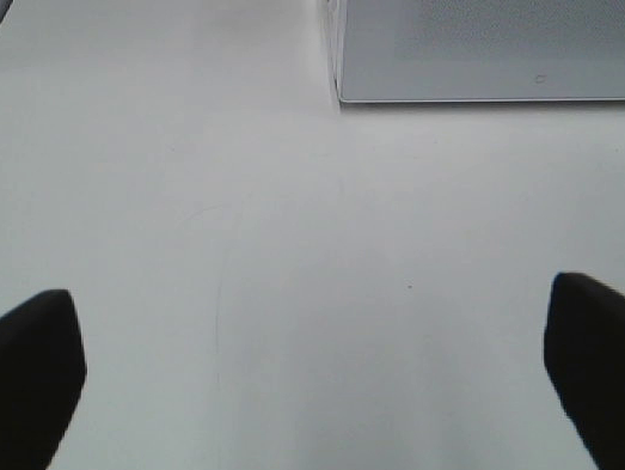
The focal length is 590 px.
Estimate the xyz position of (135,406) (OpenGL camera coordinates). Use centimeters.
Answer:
(-10.6, -10.2, -36.6)

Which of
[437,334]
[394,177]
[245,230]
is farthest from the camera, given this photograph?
[394,177]

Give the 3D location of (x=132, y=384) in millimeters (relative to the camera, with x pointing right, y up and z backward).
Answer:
(-111, -92, -374)

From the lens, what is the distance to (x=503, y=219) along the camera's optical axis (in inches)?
17.90

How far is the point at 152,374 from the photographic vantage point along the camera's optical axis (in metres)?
0.38

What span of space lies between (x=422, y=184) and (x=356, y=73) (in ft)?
0.36

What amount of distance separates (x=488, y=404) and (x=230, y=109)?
0.33 meters

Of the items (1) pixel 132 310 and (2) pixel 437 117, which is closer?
(1) pixel 132 310

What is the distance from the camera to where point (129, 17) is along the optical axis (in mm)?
621

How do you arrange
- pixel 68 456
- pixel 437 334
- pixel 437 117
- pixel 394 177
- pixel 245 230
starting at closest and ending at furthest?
pixel 68 456
pixel 437 334
pixel 245 230
pixel 394 177
pixel 437 117

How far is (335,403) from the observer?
368 mm

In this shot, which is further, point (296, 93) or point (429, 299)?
point (296, 93)

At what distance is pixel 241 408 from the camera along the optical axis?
36.6 cm

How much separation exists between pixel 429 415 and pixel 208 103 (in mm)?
331

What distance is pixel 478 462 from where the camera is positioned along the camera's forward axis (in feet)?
1.14

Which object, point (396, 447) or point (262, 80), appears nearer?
point (396, 447)

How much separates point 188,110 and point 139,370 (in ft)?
0.81

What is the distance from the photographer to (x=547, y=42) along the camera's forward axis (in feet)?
1.56

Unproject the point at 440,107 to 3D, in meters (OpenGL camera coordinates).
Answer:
(0.117, 0.117, -0.532)

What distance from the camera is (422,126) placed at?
1.697 feet

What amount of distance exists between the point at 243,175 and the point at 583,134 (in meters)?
0.30

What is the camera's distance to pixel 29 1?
0.64 metres

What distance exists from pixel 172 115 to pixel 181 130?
0.074ft
